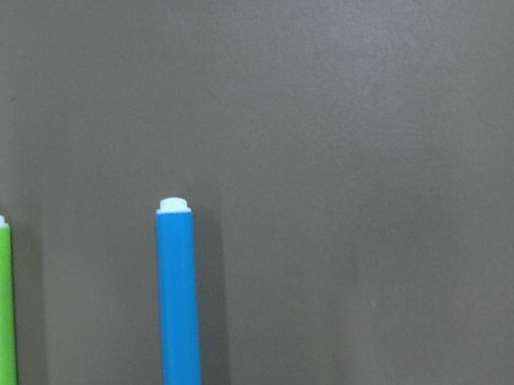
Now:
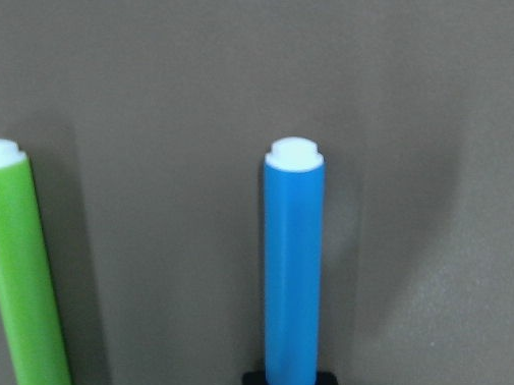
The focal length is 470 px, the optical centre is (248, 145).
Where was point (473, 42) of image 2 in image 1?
[273, 137]
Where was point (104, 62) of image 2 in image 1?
[63, 164]
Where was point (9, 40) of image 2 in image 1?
[9, 155]
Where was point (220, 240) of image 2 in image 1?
[131, 277]
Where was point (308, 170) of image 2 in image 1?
[178, 212]
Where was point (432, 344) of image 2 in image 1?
[284, 348]
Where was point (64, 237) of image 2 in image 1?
[26, 284]
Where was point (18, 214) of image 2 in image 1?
out of view
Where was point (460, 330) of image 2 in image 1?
[301, 334]
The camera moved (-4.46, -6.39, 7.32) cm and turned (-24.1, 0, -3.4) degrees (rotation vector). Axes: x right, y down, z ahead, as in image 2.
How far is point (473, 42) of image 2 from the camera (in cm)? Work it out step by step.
In image 1: (273, 137)
Lens distortion: small
With the camera's turn undone = (273, 137) rotated by (24.1, 0, 3.4) degrees = (282, -73)
Disparity in x = 282 - 473 = -191 px
Pixels from centre = 282 - 248 = 34 px
Depth = (focal length * move right - pixels from centre * move ahead) / disparity = (470 * (-4.46) - 34 * 7.32) / (-191) = (-2096.2 - 248.88) / (-191) = -2345.08 / (-191) = 12.3 cm
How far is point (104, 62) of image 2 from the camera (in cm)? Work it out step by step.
In image 1: (63, 164)
Lens distortion: small
With the camera's turn undone = (63, 164) rotated by (24.1, 0, 3.4) degrees = (53, -55)
Disparity in y = -55 - 62 = -117 px
Pixels from centre = -55 - 145 = -200 px
Depth = (focal length * move down - pixels from centre * move ahead) / disparity = (470 * (-6.39) - (-200) * 7.32) / (-117) = (-3003.3 - (-1464)) / (-117) = -1539.3 / (-117) = 13.2 cm
